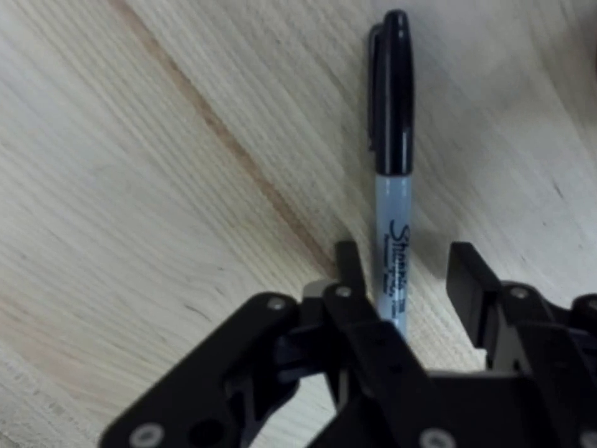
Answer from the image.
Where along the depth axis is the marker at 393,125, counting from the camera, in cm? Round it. About 15 cm
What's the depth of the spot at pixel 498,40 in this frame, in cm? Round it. About 15 cm
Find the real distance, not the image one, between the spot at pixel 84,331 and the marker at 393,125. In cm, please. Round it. About 13 cm
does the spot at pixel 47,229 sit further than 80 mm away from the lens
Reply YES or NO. YES
